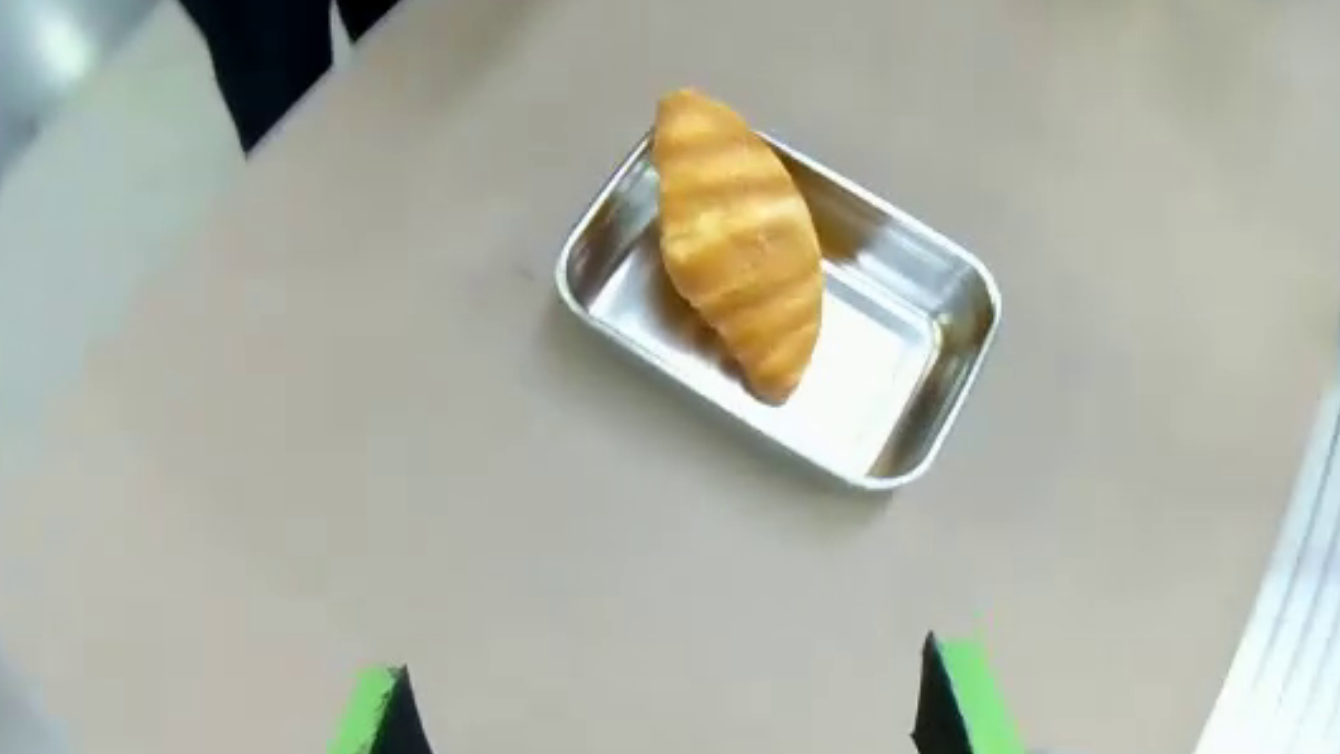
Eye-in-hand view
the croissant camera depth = 15 inches
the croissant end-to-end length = 5 inches
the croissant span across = 3 inches
